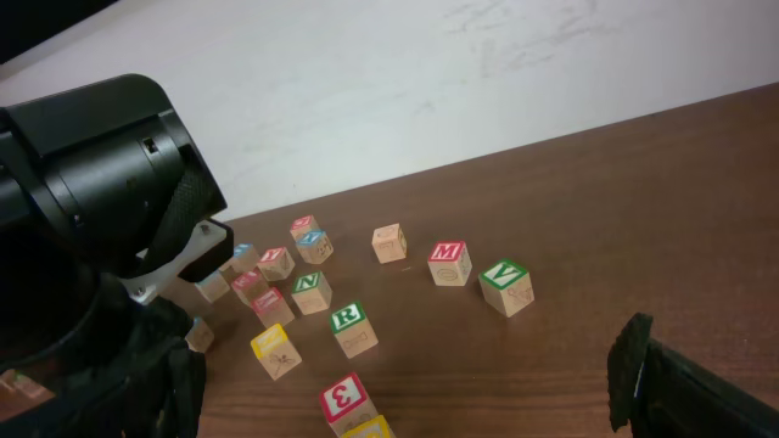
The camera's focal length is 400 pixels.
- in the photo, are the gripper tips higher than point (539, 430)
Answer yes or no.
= Yes
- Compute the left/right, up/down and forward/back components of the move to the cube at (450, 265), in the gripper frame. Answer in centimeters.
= 5.8 to the right / 12.0 down / 24.1 forward
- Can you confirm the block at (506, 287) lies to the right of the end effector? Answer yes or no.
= Yes
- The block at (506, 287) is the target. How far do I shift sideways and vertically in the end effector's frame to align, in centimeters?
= 9.3 to the right / 10.6 down
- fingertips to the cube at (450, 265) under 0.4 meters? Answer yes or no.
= Yes
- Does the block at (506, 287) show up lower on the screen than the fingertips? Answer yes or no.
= No
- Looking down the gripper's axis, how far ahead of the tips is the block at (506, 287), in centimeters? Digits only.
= 18.7
